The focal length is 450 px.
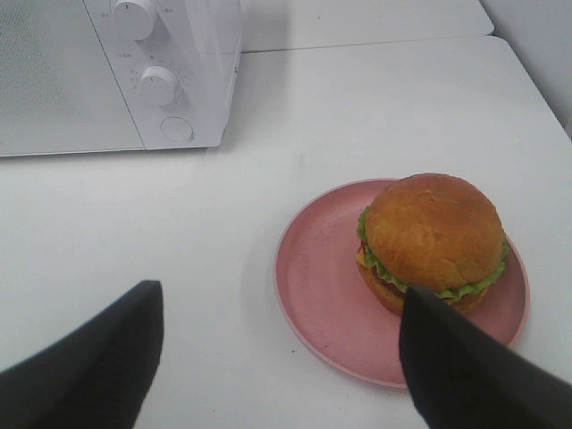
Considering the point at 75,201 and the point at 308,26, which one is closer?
the point at 75,201

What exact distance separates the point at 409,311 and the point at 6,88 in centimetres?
51.5

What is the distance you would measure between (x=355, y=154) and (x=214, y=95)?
17.7 cm

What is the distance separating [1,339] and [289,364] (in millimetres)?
268

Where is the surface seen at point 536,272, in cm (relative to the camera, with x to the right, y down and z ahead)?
(22.2, 6.6, 40.0)

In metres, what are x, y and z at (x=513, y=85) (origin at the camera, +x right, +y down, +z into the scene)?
(0.295, -0.146, 0.586)

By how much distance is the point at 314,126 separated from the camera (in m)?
0.569

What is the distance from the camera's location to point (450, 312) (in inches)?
4.03

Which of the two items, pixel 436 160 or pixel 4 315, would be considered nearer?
pixel 4 315

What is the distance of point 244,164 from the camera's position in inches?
21.04

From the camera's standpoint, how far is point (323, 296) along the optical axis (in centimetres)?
39.9

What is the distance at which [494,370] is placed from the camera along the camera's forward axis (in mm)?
79

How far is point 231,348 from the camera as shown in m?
0.379

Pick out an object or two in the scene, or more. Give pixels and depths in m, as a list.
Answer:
- pink plate [323, 294]: 0.401 m

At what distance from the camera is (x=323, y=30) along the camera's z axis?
73.3 cm

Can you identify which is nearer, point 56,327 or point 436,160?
point 56,327

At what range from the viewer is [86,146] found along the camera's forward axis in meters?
0.542

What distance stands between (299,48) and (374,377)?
51.7 centimetres
